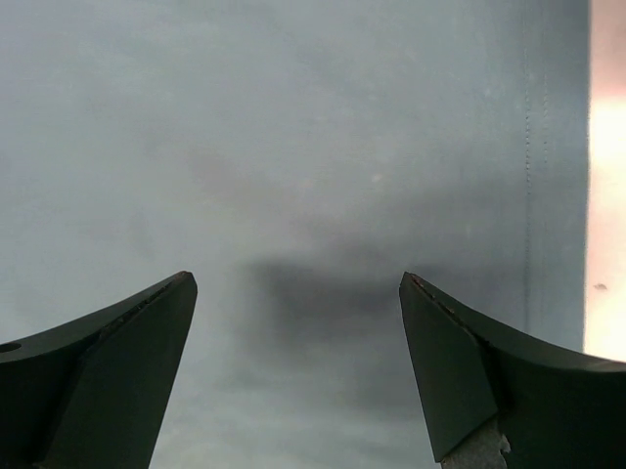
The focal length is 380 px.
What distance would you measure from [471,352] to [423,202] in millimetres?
104

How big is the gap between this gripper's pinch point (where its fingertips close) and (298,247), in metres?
0.05

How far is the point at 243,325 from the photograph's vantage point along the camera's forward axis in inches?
8.31

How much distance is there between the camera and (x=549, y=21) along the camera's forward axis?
0.15 m

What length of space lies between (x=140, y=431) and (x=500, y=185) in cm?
16.5

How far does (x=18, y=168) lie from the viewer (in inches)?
8.96

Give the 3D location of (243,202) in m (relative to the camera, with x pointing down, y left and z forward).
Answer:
(-0.020, 0.036, 0.199)

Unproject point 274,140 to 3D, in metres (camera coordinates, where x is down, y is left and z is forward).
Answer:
(-0.050, 0.019, 0.189)

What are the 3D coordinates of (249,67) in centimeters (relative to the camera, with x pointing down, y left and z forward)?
(-8.4, 3.1, 18.6)

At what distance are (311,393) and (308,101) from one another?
6.00 inches

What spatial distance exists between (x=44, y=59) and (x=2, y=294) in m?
0.15

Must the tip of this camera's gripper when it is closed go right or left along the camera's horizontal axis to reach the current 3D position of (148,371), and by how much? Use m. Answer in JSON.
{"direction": "left", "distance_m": 0.040}

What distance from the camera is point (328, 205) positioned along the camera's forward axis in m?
0.19

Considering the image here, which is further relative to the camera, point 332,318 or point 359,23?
point 332,318

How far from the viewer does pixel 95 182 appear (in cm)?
21.7

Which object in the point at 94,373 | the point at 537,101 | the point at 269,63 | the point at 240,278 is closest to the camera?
the point at 94,373

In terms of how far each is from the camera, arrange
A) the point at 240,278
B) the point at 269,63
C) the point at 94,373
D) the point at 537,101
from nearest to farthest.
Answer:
the point at 94,373, the point at 537,101, the point at 269,63, the point at 240,278

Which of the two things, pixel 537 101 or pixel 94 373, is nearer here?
pixel 94 373

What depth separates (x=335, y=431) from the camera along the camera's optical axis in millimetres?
209

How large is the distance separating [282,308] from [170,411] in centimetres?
10.3

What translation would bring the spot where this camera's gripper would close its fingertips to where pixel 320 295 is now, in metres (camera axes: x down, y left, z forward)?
(0.012, -0.010, 0.048)

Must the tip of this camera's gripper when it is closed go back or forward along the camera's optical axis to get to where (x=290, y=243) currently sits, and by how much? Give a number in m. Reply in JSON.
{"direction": "forward", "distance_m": 0.047}

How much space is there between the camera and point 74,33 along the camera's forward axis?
0.669 feet

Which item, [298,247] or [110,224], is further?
[110,224]

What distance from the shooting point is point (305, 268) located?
19.7 centimetres

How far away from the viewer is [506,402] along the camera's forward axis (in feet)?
0.23
